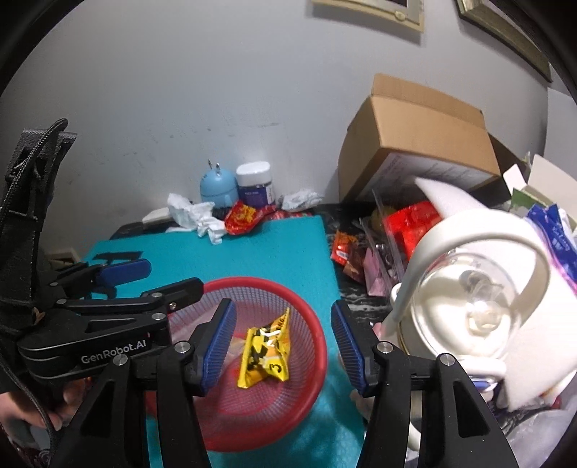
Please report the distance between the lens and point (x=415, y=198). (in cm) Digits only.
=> 29.1
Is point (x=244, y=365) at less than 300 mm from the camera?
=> yes
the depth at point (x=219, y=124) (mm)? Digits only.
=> 401
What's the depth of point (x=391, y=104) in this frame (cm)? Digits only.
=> 22.3
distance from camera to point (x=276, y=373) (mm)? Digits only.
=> 164
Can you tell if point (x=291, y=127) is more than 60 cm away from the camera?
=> no
